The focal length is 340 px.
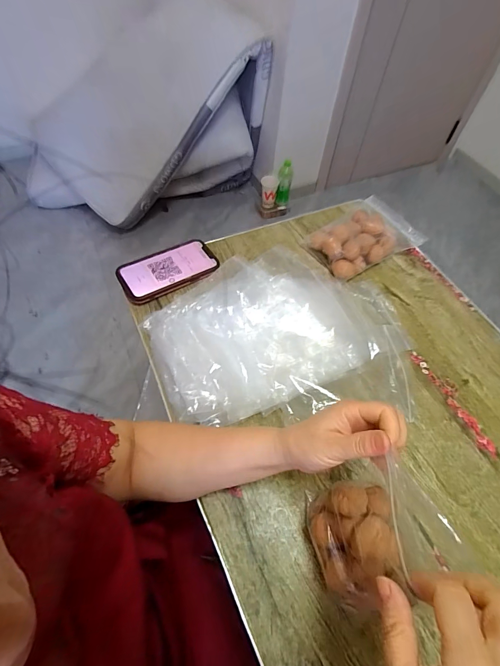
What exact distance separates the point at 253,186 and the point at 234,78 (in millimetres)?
485

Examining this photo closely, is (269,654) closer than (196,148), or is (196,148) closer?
(269,654)

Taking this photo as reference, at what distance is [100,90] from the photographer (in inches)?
49.98

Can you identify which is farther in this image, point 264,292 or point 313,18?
point 313,18

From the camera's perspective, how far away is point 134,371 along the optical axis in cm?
111.7

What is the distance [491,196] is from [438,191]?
0.25 m

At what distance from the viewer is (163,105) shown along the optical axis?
1.33 meters

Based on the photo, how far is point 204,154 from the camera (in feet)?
4.49

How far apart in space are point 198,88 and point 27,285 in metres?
0.98

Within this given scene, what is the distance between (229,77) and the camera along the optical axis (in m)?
1.22

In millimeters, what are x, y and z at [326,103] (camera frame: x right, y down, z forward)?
(304, -911, 1367)

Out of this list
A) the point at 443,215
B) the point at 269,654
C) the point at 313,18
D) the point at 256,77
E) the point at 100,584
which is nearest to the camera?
the point at 100,584

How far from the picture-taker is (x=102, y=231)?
1515 mm

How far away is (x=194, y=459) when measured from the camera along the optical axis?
37.0 cm

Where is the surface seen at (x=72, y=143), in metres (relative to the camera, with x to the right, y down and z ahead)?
(-0.707, -0.758, 1.376)

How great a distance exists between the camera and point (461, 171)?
5.899ft

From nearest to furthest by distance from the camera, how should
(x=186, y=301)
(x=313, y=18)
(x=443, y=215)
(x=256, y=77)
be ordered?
(x=186, y=301) < (x=313, y=18) < (x=256, y=77) < (x=443, y=215)

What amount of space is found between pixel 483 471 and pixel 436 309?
253 mm

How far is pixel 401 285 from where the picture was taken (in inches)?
23.45

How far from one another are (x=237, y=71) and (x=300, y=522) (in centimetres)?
140.8

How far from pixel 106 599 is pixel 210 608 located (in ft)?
0.98

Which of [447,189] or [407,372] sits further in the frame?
[447,189]

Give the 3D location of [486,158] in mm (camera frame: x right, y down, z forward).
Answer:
(1239, -917, 1805)
